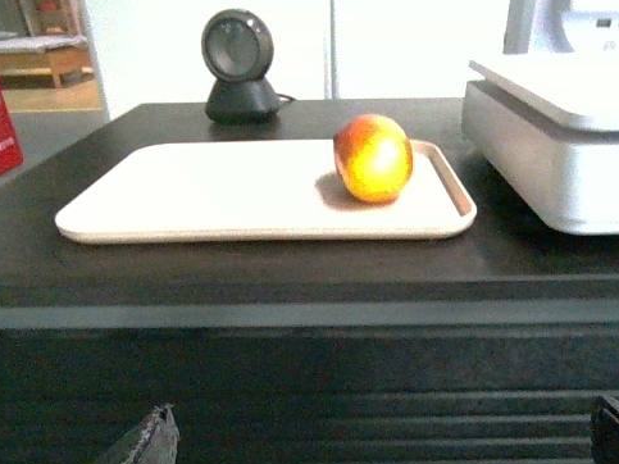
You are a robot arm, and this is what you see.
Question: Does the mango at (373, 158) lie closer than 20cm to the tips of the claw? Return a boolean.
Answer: False

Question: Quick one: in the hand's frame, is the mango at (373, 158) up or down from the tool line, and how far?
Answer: Down: 3.4cm

